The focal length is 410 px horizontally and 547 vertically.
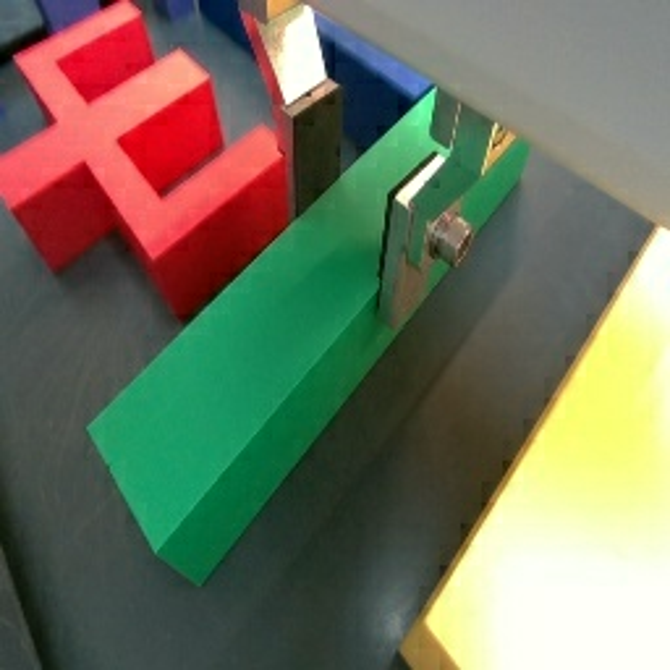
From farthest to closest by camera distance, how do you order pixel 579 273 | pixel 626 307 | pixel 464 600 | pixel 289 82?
pixel 579 273
pixel 289 82
pixel 626 307
pixel 464 600

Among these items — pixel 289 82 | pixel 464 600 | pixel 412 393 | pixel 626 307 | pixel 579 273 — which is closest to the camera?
pixel 464 600

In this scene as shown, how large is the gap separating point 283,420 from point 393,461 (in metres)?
0.048

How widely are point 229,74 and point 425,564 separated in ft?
0.784

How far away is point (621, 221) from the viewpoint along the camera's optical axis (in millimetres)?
191

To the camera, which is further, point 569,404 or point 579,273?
point 579,273

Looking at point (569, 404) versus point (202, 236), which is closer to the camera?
point (569, 404)

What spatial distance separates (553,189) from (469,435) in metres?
0.116

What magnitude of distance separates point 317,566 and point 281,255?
0.077 metres

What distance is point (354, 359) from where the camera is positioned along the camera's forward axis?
14.0cm

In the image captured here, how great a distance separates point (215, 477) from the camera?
0.104 m

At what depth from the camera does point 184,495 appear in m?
0.102

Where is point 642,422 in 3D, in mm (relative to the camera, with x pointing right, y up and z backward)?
(71, -14, -92)

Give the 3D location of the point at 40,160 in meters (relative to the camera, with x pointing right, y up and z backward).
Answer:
(-0.128, 0.059, -0.181)

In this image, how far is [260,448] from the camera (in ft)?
0.377

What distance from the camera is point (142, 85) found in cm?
20.3

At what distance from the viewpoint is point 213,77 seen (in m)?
0.257

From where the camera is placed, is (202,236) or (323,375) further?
(202,236)

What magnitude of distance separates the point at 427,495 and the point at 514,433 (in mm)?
38

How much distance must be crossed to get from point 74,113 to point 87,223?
0.041 m

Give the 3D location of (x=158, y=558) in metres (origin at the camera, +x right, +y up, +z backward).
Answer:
(-0.056, -0.055, -0.135)

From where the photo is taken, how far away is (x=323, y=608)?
4.99 inches

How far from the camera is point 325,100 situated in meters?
0.132
